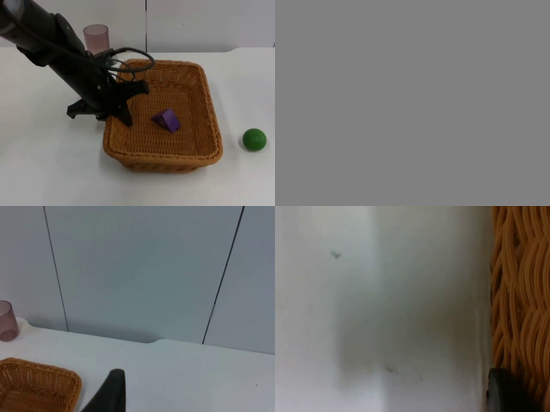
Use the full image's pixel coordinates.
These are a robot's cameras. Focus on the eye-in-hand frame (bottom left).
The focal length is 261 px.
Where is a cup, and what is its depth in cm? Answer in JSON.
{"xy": [8, 321], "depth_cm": 68.4}
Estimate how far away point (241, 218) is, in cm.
50.1
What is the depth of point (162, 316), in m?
0.70
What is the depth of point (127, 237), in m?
0.57
